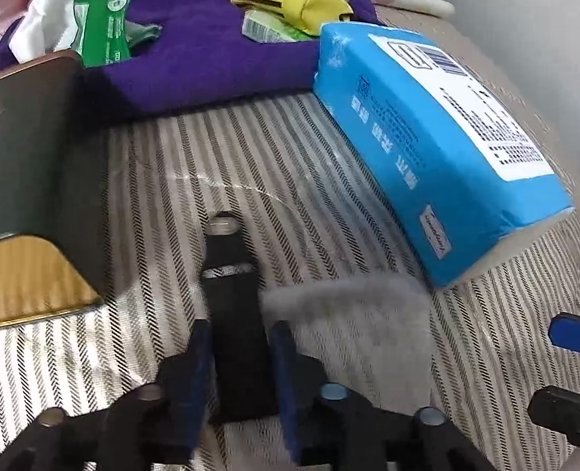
The grey gauze pouch at (351, 319) sits 13.6 cm from the camera.
The dark green tin at (1, 197) sits 6.8 cm from the camera.
The flat black strap at (232, 330) sits 11.9 cm from the camera.
The striped bed at (33, 377) sits 9.5 cm from the camera.
The surface at (10, 14) sits 22.2 cm from the camera.
The surface at (119, 106) sits 15.8 cm from the camera.
